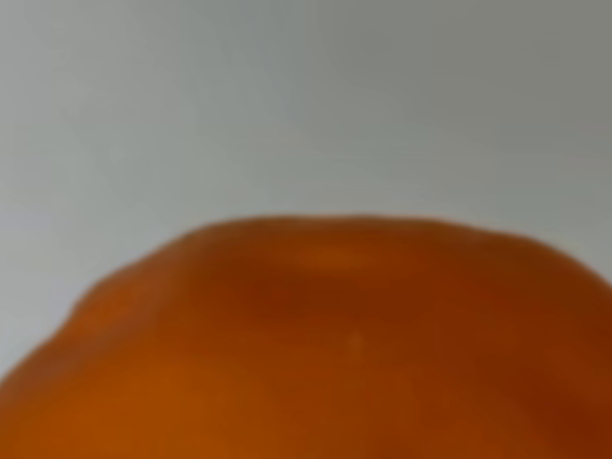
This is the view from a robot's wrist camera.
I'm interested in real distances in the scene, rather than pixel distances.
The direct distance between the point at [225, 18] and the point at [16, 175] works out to 1.9 inches.
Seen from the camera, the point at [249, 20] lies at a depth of 8.7 inches.
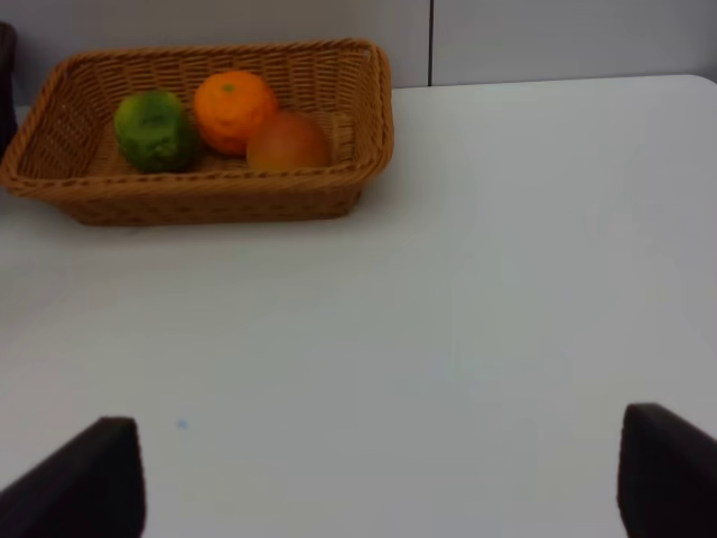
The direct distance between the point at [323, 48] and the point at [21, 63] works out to 11.4 inches.
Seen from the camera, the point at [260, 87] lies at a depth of 22.4 inches.
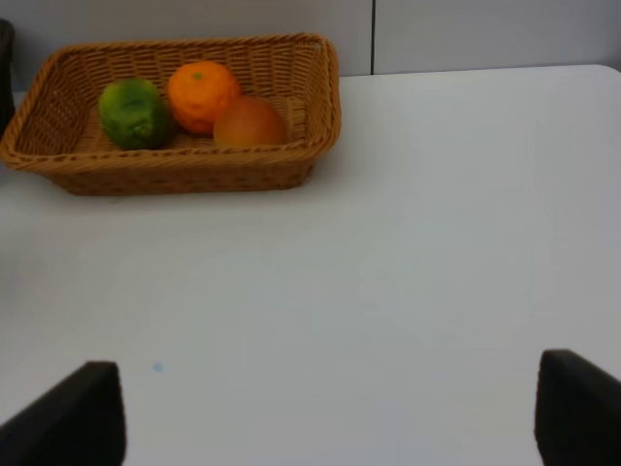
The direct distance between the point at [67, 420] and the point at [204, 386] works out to 12.8 inches.
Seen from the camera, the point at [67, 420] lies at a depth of 3.8 inches.
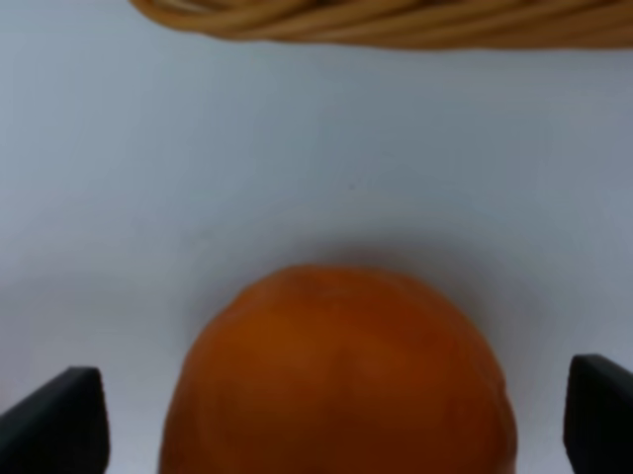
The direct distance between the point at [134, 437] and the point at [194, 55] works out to 4.3 inches.
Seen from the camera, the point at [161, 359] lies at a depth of 6.7 inches.
